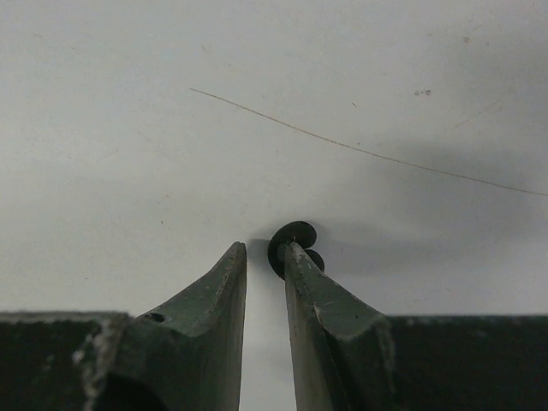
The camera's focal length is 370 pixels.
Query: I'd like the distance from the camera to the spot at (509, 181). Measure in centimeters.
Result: 18.2 cm.
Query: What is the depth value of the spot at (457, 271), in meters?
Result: 0.194 m.
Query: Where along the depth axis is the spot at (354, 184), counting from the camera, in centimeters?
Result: 15.9 cm.
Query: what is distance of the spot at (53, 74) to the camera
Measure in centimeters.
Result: 11.5 cm.
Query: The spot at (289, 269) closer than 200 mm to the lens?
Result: Yes.
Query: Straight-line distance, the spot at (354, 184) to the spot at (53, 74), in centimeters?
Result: 11.8 cm.
